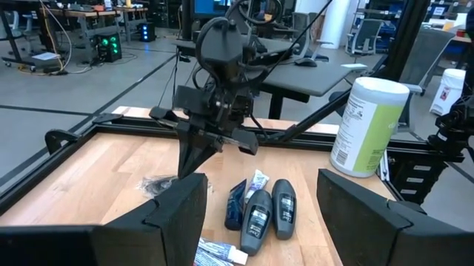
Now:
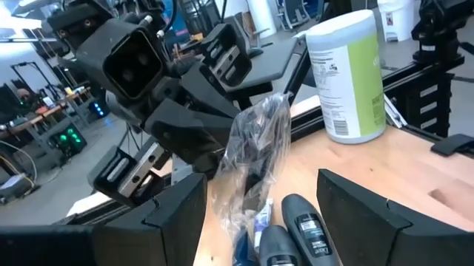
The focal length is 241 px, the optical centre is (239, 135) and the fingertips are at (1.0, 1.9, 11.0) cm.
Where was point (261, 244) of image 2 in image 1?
[251, 198]
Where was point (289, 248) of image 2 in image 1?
[268, 207]
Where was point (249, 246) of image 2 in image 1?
[243, 195]
